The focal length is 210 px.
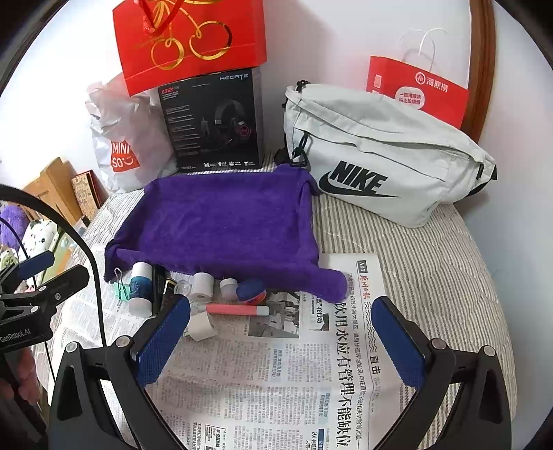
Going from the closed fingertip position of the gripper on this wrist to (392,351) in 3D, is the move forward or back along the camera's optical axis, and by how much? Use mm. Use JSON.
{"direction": "back", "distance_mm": 52}

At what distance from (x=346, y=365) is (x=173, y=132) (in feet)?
1.751

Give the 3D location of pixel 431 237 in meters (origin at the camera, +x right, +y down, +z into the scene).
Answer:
(0.278, 0.004, 0.324)

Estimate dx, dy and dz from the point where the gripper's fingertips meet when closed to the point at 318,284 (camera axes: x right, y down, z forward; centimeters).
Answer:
(4.3, 2.2, 11.9)

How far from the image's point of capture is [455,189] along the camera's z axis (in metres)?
0.251

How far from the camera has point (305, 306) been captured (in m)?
0.255

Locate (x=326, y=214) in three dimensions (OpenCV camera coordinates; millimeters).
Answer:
(80, -38, 369)

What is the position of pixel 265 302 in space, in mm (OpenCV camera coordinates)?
(-20, 85, 262)

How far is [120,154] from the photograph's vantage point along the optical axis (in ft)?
1.137

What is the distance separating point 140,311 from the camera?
224 mm

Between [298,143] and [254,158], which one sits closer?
[298,143]

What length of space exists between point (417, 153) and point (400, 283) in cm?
20.2

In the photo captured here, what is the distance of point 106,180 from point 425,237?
2.522 ft

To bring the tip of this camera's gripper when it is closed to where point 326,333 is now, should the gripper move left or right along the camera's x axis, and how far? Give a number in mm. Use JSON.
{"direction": "right", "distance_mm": 52}

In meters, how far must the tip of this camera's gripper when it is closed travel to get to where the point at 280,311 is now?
0.137

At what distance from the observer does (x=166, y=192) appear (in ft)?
1.332

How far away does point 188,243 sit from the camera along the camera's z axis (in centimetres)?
32.4

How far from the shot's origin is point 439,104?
29.2cm

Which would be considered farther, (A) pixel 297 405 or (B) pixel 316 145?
(B) pixel 316 145

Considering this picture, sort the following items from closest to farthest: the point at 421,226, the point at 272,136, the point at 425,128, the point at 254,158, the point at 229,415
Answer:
the point at 229,415
the point at 425,128
the point at 421,226
the point at 254,158
the point at 272,136

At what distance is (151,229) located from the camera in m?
0.349

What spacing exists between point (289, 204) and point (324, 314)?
20.5 cm

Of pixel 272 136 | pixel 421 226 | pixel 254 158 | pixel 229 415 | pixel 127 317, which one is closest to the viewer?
pixel 229 415

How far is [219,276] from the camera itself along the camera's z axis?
10.87 inches

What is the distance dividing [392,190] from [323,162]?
124 mm

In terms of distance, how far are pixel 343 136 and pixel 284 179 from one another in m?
0.136

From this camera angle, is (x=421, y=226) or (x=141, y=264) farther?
(x=421, y=226)
